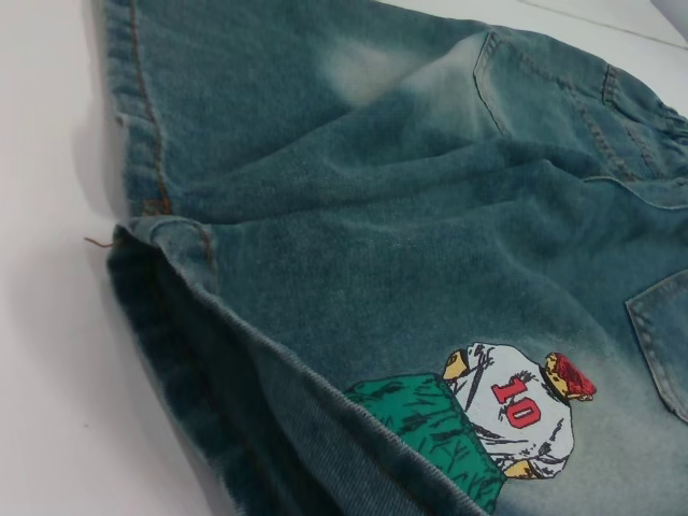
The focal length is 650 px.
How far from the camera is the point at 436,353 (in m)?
0.247

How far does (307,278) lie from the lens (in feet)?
0.778

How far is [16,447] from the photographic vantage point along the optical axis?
171 millimetres

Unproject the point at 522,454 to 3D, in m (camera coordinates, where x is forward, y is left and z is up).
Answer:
(0.238, -0.067, -0.069)

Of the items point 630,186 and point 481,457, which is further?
point 630,186

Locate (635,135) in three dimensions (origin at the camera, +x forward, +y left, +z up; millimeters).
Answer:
(475, -215, 91)

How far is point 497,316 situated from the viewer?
27.2 centimetres

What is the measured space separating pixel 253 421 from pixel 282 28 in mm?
245

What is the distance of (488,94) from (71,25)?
0.782ft

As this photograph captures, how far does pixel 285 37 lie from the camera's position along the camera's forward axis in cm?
35.9

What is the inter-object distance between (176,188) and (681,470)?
0.237 meters

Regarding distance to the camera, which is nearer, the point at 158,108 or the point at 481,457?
the point at 481,457

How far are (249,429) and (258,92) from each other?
0.585 feet

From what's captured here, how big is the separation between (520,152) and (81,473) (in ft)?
0.834

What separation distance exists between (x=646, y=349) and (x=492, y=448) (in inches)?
4.94

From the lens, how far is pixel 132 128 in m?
0.257

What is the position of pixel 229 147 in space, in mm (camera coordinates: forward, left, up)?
(279, 46, 49)

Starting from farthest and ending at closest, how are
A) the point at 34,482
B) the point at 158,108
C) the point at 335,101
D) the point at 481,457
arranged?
the point at 335,101 > the point at 158,108 > the point at 481,457 > the point at 34,482

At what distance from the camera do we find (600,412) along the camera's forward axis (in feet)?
0.892

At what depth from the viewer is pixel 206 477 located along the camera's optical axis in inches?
7.47

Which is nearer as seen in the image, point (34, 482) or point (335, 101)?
point (34, 482)

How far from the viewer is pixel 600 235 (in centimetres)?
33.8

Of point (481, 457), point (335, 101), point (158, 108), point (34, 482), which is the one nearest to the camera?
point (34, 482)
